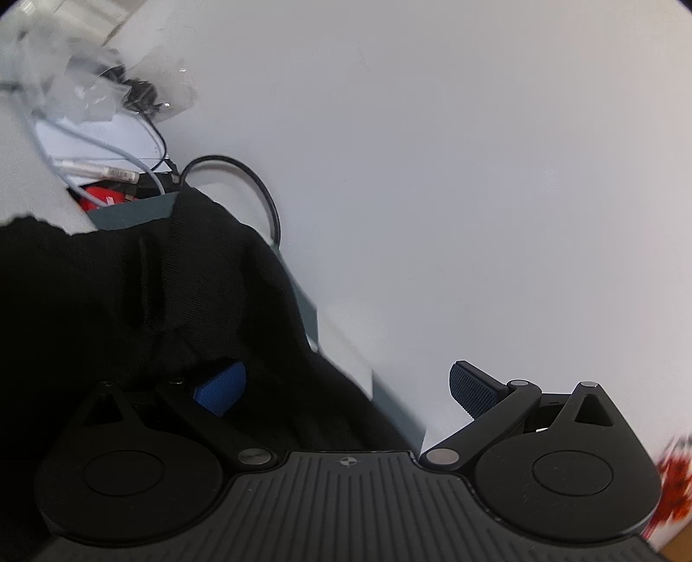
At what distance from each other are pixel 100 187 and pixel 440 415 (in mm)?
449

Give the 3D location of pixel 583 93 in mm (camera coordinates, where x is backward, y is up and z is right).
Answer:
(-258, 233, 288)

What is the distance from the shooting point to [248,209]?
1.072 feet

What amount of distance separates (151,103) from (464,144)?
364 millimetres

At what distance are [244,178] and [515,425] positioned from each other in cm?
33.2

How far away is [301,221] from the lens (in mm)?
334

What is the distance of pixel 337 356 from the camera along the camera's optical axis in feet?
1.036

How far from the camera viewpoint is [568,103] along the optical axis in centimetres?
26.6

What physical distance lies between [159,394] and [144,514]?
5.1 cm

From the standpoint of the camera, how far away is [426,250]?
332mm

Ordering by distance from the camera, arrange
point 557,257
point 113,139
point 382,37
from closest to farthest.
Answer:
point 113,139 → point 382,37 → point 557,257

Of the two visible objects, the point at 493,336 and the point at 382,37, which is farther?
the point at 493,336

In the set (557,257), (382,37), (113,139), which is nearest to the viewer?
(113,139)

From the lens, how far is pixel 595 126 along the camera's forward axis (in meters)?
0.268

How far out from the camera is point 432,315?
350 mm

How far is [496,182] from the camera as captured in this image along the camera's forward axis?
1.001 feet

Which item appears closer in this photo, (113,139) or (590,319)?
(113,139)

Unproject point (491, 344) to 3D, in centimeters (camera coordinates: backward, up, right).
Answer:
(-35.5, -7.4, 17.5)

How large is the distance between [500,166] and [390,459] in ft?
1.080

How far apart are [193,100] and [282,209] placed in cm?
18.1

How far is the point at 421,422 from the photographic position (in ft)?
1.244

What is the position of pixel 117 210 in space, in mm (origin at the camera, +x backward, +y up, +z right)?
(-178, 51, -161)

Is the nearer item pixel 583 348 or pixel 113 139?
pixel 113 139
